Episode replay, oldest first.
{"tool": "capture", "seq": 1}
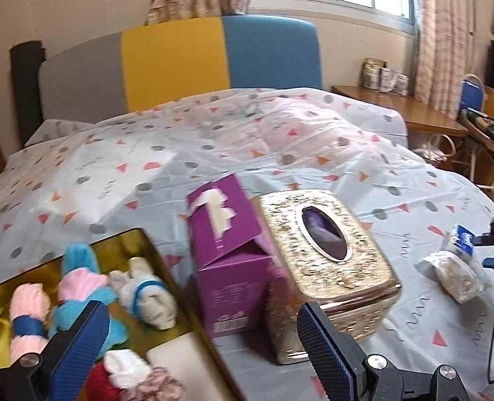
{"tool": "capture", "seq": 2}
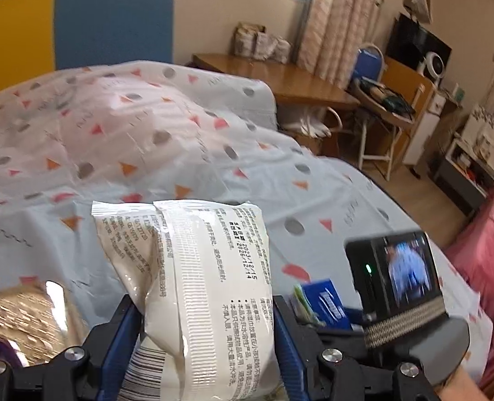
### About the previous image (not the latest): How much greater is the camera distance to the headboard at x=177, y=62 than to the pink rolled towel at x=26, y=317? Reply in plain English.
Something like 67.2 cm.

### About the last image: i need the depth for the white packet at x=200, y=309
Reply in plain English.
About 9.2 cm.

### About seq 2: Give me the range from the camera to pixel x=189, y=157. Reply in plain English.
Close to 40.8 cm.

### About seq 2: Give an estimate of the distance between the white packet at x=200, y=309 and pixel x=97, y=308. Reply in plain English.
That's roughly 21.2 cm.

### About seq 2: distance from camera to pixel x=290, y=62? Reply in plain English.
I'd estimate 131.4 cm.

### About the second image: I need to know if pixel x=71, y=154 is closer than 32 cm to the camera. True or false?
false

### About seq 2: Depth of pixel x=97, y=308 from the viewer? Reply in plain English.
The depth is 23.8 cm.

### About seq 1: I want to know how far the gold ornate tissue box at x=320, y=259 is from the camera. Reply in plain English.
The camera is 23.8 cm from the gold ornate tissue box at x=320, y=259.

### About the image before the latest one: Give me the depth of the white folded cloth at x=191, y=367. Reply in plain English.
Close to 21.9 cm.

